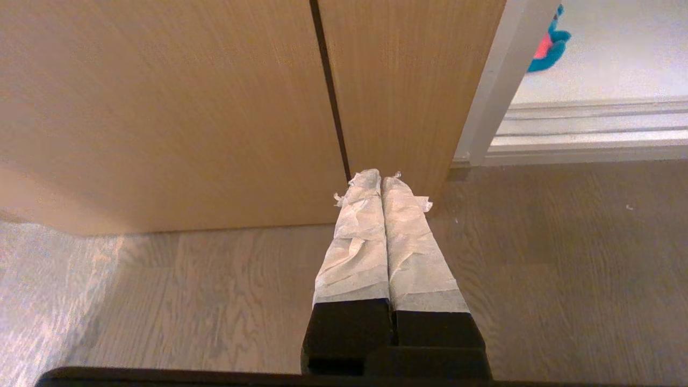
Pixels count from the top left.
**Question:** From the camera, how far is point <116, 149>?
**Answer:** 46.5cm

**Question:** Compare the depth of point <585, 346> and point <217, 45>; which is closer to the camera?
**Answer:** Point <217, 45>

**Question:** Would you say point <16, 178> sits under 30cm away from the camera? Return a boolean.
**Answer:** False

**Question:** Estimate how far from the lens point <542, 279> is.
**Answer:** 66.6cm

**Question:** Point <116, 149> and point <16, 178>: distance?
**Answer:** 21.5cm

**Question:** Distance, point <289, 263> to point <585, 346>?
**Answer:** 56.6cm

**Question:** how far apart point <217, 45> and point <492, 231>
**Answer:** 61.2cm

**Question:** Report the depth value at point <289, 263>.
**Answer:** 72.4cm

